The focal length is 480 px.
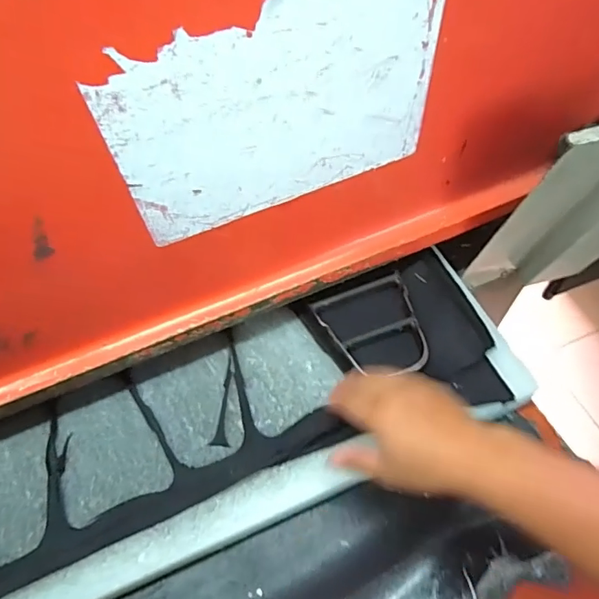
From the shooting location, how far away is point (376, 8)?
32.0 centimetres

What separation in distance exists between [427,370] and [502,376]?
3.18 inches

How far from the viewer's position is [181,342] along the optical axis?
488 mm

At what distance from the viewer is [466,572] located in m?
0.435

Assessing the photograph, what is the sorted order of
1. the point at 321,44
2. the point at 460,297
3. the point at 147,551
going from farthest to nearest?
the point at 460,297, the point at 147,551, the point at 321,44

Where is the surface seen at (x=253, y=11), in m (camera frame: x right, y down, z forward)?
(-0.027, -0.171, 0.287)

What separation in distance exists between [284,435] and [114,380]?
19.7cm

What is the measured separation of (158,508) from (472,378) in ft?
1.120

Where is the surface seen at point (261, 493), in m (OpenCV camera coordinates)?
(-0.036, 0.187, 0.466)

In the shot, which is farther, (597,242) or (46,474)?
(597,242)

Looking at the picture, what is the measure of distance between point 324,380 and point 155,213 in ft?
0.832

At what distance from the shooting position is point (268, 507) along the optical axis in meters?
0.463

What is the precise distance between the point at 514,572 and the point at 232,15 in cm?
49.3

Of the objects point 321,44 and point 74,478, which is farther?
point 74,478

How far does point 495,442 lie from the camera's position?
13.76 inches

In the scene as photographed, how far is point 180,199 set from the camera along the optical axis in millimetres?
376

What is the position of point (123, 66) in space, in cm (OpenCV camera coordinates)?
(-10.2, -13.5, 28.1)

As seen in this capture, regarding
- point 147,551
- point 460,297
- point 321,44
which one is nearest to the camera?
point 321,44

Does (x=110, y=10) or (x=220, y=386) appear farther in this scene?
(x=220, y=386)

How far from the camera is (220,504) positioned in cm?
46.1

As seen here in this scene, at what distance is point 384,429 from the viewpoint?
374 millimetres

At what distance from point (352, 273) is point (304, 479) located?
217 millimetres

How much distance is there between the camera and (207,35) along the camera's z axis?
0.943 ft
